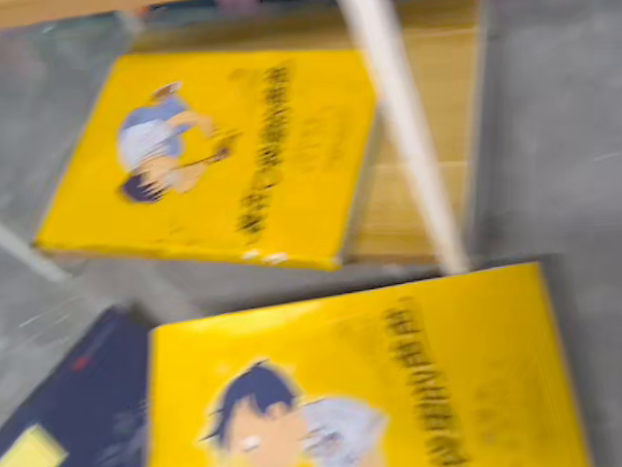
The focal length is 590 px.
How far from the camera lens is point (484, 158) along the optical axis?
0.368 m

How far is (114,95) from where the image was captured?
0.433 m

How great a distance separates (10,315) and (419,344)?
0.304 m

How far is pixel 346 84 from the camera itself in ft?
1.206

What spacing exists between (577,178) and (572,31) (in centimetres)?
11.8

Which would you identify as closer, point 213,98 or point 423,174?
point 423,174

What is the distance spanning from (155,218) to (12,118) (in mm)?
295

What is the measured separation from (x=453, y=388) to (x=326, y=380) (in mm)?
64

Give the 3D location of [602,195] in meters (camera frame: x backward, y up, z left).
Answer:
(-0.330, 0.020, -0.167)

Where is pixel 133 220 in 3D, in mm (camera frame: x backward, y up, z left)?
(-375, 8, 107)

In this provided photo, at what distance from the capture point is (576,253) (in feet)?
1.046

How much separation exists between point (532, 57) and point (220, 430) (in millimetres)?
299

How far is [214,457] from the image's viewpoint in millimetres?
307

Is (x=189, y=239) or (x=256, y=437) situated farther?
(x=189, y=239)

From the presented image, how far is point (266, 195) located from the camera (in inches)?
13.68

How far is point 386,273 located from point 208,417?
0.408ft

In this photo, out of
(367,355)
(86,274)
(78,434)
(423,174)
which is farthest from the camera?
(86,274)

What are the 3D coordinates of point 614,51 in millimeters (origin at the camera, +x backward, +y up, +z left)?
(-377, 112, -200)

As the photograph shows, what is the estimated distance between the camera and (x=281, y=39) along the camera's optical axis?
1.372 ft

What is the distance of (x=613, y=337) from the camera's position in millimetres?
292

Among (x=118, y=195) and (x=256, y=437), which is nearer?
(x=256, y=437)

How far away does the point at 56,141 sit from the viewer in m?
0.538

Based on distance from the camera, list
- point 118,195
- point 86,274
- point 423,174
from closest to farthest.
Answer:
point 423,174 < point 118,195 < point 86,274
